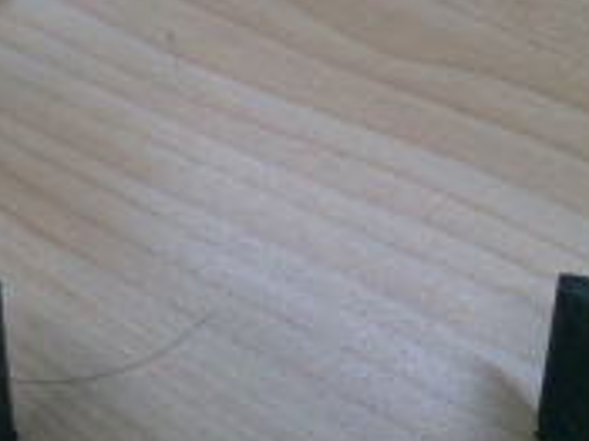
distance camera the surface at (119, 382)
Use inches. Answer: About 4 inches from the camera.
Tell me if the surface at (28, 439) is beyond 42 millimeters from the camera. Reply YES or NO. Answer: YES
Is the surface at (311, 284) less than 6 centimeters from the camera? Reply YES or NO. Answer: NO
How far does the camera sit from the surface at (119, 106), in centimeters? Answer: The camera is 14 centimeters from the surface at (119, 106).
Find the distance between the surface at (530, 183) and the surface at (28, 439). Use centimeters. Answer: Roughly 10 centimeters.
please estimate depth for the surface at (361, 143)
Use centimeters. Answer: I'd estimate 14 centimeters.
